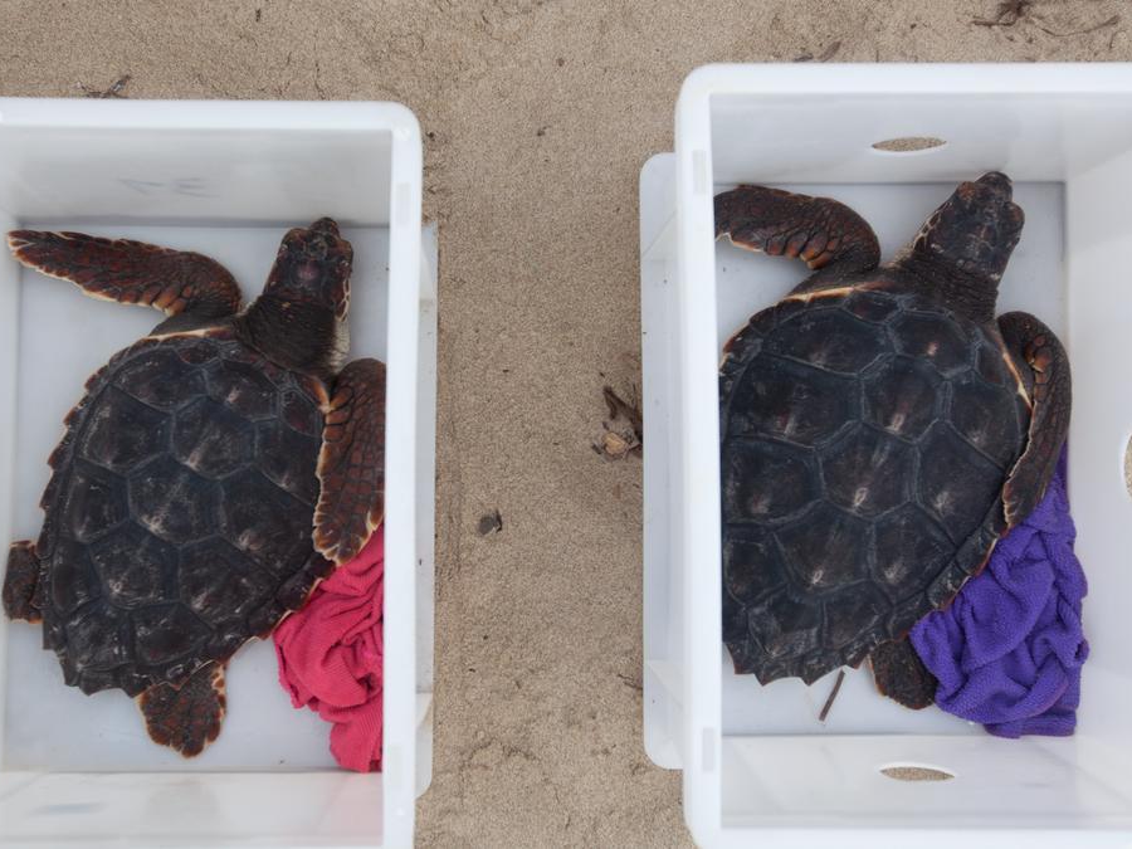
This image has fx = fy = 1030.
How far away does the pink towel at [340, 658] sit from the point where this was shot in meters?
=> 0.844 m
In this picture, how far from the camera is point [824, 199] in meters?
=> 0.881 m
distance camera the purple towel at [1015, 630]
[meters]
=> 0.851 m
How far is point [161, 375] from me, looking through this camera in meters?
=> 0.825 m
